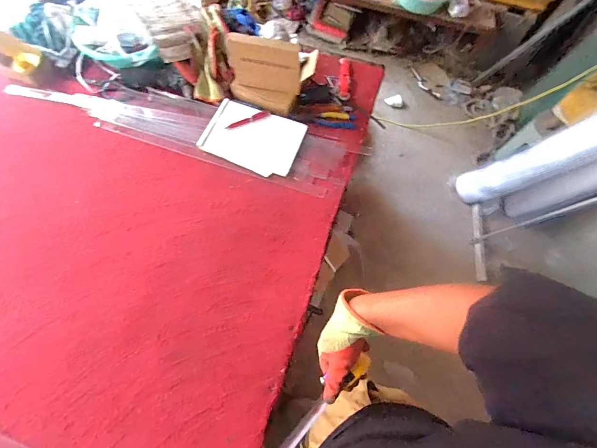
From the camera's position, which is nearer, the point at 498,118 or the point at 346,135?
the point at 346,135

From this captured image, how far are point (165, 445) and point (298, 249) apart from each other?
1.545 ft

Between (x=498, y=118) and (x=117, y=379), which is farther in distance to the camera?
(x=498, y=118)

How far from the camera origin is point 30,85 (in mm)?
947

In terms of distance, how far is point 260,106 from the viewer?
0.921 meters

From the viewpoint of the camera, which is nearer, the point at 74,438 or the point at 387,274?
the point at 74,438

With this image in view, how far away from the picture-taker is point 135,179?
0.838 meters

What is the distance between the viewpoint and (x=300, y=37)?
245.2 centimetres

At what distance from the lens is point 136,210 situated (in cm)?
79.6

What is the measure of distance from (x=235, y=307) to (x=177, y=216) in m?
0.273

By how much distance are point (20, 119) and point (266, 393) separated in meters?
1.011

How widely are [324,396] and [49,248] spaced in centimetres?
71.8

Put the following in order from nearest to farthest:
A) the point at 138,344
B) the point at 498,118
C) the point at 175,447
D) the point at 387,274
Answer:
the point at 175,447, the point at 138,344, the point at 387,274, the point at 498,118

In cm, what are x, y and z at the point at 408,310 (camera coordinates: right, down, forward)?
(16.3, 12.7, 46.1)

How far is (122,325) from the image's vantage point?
0.685m

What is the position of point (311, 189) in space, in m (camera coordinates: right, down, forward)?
(0.034, -0.091, 0.830)

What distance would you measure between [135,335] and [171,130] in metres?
0.563

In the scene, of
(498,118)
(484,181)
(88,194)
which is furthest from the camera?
(498,118)

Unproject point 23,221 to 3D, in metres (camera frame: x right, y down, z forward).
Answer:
(-0.684, -0.006, 0.786)

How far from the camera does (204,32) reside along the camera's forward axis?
35.78 inches

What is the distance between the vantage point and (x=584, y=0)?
6.276ft

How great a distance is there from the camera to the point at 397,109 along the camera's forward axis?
2.113 m

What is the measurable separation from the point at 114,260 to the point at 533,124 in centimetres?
220.0
